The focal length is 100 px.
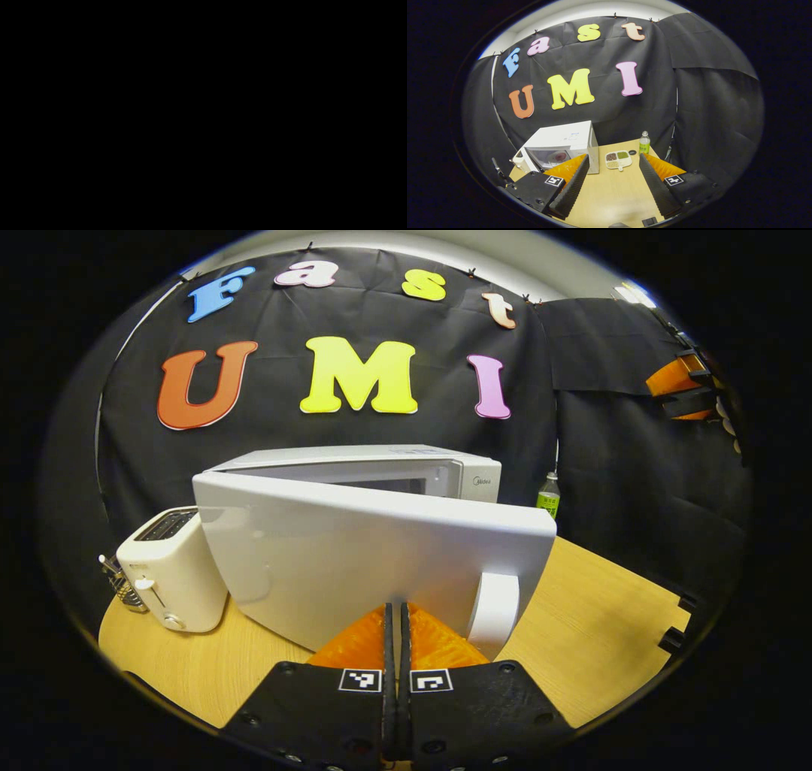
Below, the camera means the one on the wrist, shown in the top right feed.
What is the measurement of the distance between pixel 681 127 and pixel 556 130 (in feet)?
3.45

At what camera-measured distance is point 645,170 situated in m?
0.11

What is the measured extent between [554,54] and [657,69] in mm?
869

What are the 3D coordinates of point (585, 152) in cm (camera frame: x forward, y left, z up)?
(40.2, 10.8, -17.4)

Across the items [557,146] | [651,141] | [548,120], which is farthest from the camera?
[651,141]

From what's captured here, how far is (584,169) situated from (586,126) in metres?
0.51

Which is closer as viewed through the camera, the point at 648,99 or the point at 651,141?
the point at 648,99

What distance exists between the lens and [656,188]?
6.8 centimetres

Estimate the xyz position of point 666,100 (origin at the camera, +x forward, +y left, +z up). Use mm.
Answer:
(791, -488, 155)

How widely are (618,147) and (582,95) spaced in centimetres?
52.9

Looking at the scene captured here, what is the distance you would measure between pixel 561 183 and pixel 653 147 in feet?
3.57

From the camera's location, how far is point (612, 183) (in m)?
0.42

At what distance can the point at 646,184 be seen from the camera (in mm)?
369

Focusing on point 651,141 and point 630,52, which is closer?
point 630,52

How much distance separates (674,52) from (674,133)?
91.3cm

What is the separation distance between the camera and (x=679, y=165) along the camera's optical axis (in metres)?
0.83

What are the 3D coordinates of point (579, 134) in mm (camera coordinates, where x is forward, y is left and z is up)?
(508, 168, -109)

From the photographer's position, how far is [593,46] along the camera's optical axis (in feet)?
2.01

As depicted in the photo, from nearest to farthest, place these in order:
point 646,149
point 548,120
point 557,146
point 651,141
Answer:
point 557,146 < point 646,149 < point 548,120 < point 651,141

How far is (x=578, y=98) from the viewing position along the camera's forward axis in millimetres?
753

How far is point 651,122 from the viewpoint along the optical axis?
86.1 centimetres

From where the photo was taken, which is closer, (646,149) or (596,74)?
(646,149)

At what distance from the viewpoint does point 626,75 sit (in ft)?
2.33
